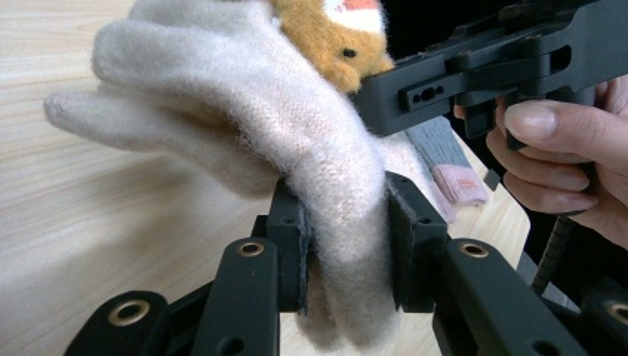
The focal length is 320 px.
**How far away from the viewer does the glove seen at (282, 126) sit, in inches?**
approximately 3.3 in

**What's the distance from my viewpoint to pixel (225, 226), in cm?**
approximately 22.8 cm

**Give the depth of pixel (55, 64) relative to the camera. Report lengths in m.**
approximately 0.227 m

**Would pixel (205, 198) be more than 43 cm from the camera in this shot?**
no

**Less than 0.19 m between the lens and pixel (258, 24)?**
yes

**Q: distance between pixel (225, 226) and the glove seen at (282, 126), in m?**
approximately 0.161 m

